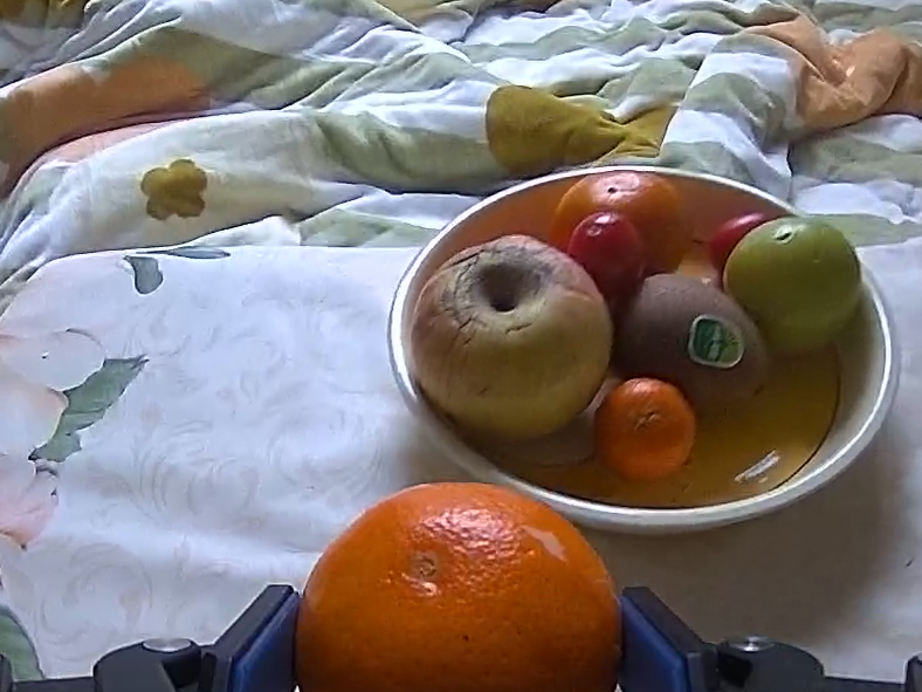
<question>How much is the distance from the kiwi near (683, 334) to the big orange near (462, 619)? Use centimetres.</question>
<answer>Straight line: 21.2 centimetres.</answer>
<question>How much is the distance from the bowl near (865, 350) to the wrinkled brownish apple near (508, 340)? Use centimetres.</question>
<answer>Straight line: 14.7 centimetres.</answer>
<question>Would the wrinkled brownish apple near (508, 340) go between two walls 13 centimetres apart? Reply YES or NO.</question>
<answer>YES</answer>
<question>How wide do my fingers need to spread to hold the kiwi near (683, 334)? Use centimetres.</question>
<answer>My estimate is 5.7 centimetres.</answer>
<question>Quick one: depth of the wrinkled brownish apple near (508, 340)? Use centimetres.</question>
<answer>Looks like 28.4 centimetres.</answer>
